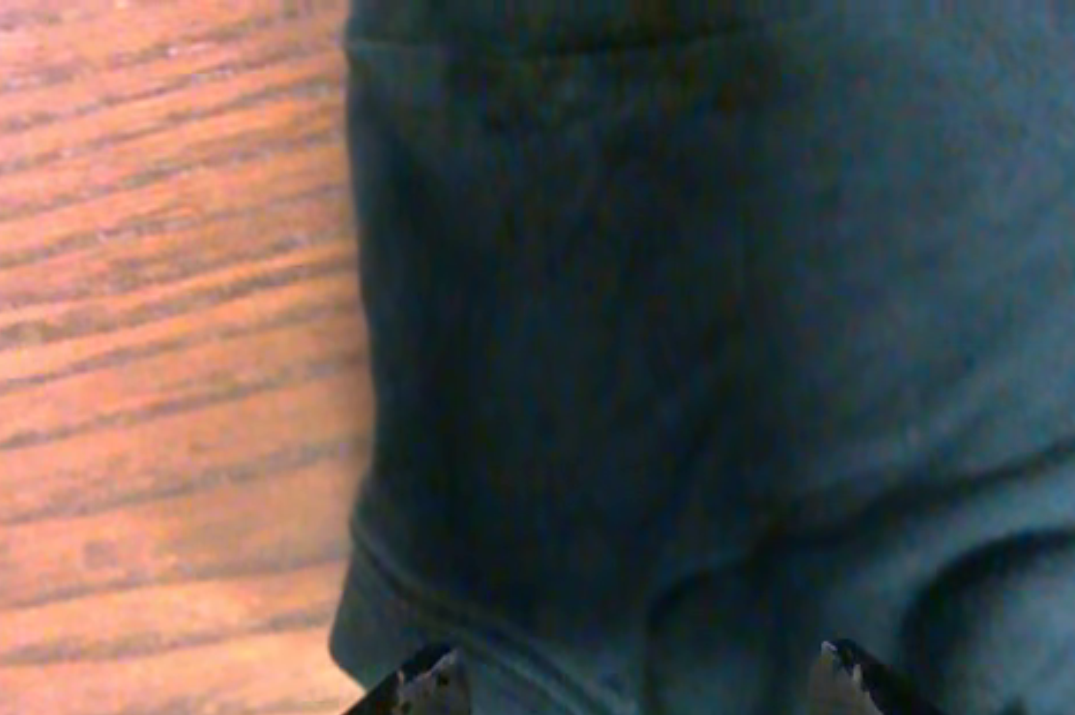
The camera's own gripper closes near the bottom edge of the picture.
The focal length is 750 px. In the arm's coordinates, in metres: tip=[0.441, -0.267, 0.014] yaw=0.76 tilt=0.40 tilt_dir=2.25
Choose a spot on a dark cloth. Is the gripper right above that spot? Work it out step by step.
Dark cloth: pixel (868, 296)
Going straight down, the gripper lands at: (630, 630)
Error right in the picture ~ 0.034 m
Error up in the picture ~ 0.050 m
Picture right, in the arm's axes = (cos(yaw), sin(yaw)) = (cos(0.76), sin(0.76)) = (0.725, 0.689)
Picture up, in the arm's axes = (-sin(yaw), cos(yaw)) = (-0.689, 0.725)
Move = error right * picture right + error up * picture up = 0.034 * (0.725, 0.689) + 0.050 * (-0.689, 0.725) = (-0.010, 0.060) m
New position = tip + move = (0.441, -0.267) + (-0.010, 0.060) = (0.431, -0.207) m
Length of the move = sqrt((-0.010)**2 + 0.060**2) = 0.061 m
Lined up (within 0.02 m)? 0.061 >= 0.02, so no
